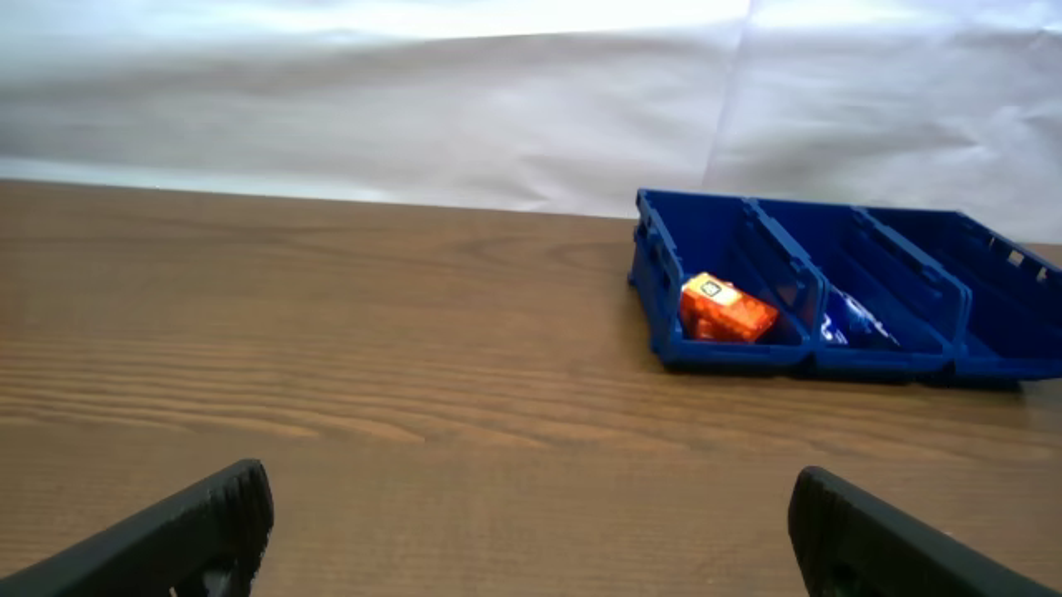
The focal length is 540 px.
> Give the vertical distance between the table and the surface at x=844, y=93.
15.4 centimeters
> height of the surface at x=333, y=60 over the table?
14.8 centimeters
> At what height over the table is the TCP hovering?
16.4 centimeters
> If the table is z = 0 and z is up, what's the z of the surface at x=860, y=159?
9.0 centimeters
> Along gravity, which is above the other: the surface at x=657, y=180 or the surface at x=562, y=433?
the surface at x=657, y=180
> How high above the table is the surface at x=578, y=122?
10.7 centimeters
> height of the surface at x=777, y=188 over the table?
5.2 centimeters
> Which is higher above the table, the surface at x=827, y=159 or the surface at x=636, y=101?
the surface at x=636, y=101
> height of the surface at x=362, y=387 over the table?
0.0 centimeters
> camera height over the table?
24.7 centimeters
